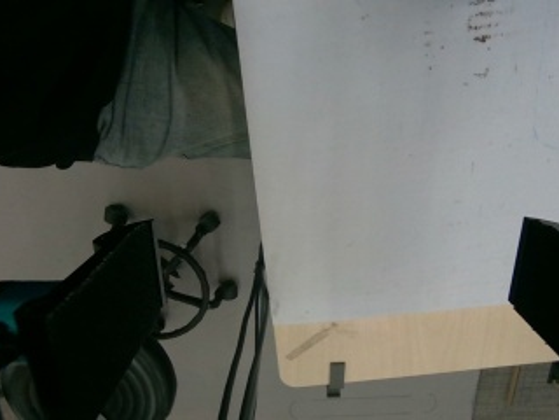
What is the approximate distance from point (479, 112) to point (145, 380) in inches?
28.19

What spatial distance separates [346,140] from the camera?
398mm

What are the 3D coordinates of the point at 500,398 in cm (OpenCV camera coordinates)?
(84.3, 71.7, 140.6)

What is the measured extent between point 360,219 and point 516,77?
215 mm

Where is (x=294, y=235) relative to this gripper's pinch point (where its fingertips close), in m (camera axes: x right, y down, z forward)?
(0.004, 0.023, 0.323)

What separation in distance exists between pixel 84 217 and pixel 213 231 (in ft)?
1.262

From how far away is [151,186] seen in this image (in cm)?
112.0

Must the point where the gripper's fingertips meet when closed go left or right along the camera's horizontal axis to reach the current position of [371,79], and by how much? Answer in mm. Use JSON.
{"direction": "right", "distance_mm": 79}

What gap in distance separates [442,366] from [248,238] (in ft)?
2.429

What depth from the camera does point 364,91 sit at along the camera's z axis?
38.1 centimetres

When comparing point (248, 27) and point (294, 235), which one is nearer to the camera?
point (248, 27)

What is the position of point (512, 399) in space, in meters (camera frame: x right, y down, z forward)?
(0.892, 0.726, 1.409)

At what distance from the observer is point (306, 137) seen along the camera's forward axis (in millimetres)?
397

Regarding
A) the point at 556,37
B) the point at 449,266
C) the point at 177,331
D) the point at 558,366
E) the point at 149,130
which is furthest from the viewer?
the point at 558,366

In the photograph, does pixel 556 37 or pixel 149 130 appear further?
pixel 149 130

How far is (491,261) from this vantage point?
0.446 m

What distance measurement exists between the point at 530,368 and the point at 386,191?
4.528 ft

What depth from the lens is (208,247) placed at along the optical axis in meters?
1.182

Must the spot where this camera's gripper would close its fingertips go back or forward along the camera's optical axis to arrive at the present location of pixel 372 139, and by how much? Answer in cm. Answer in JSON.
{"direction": "forward", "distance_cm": 28.5}

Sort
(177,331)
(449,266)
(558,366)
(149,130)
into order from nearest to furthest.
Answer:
(449,266) → (149,130) → (177,331) → (558,366)

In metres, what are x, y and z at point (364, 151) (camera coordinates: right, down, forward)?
(0.090, -0.062, 0.401)

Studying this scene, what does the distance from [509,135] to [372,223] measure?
0.172 meters

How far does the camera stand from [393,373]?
0.527 m

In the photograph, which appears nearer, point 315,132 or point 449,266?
point 315,132

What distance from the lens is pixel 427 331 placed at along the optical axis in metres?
0.505

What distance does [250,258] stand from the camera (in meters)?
1.195

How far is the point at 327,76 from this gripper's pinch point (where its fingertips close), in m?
0.301
